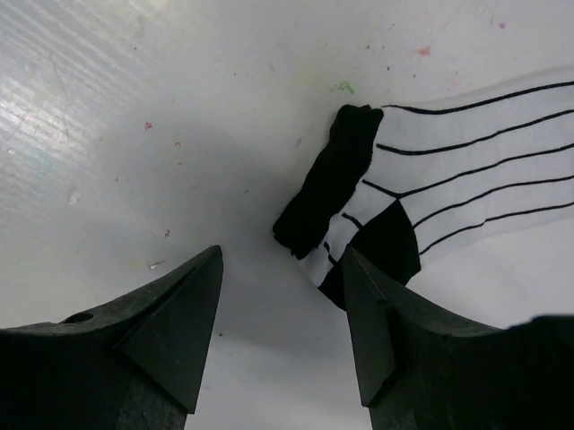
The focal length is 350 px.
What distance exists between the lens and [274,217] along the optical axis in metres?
0.156

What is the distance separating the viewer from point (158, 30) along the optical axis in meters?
0.119

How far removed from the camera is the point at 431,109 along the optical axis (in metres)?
0.161

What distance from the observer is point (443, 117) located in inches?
6.48

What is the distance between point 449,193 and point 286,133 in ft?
0.307

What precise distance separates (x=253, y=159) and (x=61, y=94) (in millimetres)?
70

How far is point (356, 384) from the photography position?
0.208 meters

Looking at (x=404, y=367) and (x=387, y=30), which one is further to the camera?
(x=387, y=30)

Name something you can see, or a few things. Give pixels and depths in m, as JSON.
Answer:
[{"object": "striped sock", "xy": [466, 152], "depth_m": 0.175}]

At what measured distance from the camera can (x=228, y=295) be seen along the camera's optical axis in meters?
0.162

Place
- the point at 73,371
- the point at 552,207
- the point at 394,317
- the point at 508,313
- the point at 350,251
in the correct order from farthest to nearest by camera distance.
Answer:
the point at 508,313 → the point at 552,207 → the point at 350,251 → the point at 394,317 → the point at 73,371

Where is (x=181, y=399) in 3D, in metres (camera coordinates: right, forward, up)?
(-0.032, 0.098, -0.052)

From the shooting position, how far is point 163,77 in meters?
0.125

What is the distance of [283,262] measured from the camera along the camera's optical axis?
165mm

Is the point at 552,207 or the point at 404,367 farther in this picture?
the point at 552,207

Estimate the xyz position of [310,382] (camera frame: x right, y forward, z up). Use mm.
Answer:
(9, 196, -95)

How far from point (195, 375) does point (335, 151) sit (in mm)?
100

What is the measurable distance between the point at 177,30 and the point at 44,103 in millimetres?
51
